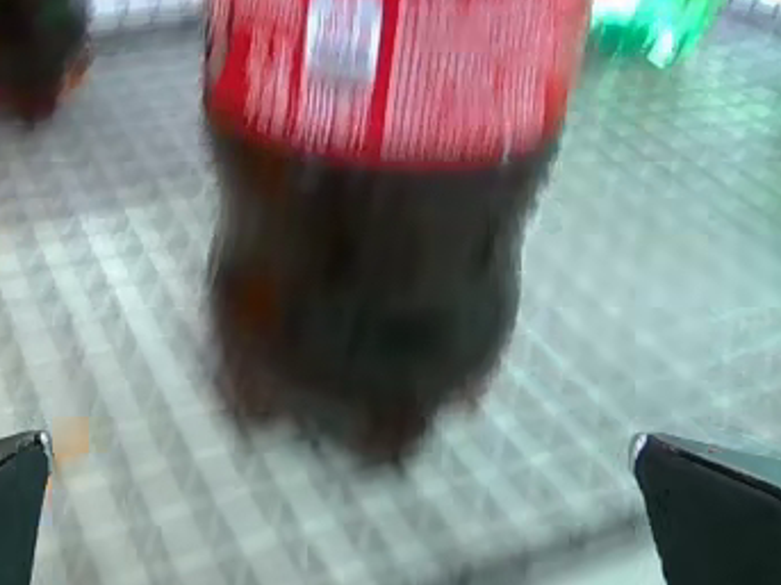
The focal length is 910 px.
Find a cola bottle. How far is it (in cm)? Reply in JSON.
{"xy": [399, 12], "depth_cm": 11.4}
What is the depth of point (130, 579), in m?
0.16
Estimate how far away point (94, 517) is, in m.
0.17
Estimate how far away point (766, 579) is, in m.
0.08
